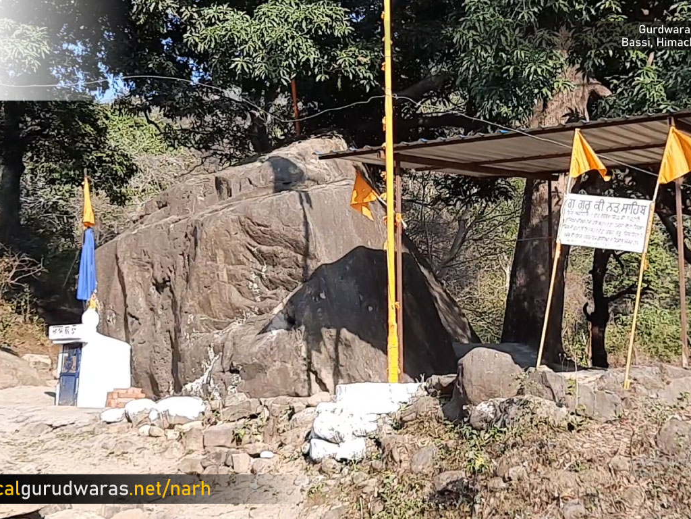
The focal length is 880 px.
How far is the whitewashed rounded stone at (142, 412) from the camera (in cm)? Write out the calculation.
Edge pixels: (124, 408), (154, 408)
Physical size: about 35.7 cm
Size in the image = 154 - 124 = 30 px
Distance from the camera = focal length * physical size / size in the image = 880 * 35.7 / 30 = 1047.2 cm
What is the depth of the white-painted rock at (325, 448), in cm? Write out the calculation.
Edge pixels: (308, 449), (338, 449)
Physical size: about 28.7 cm
Size in the image = 338 - 308 = 30 px
Distance from the camera = focal length * physical size / size in the image = 880 * 28.7 / 30 = 841.9 cm
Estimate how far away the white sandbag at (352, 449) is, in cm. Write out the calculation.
Edge pixels: (336, 450), (366, 450)
Physical size: about 27.7 cm
Size in the image = 366 - 336 = 30 px
Distance from the camera = focal length * physical size / size in the image = 880 * 27.7 / 30 = 812.5 cm
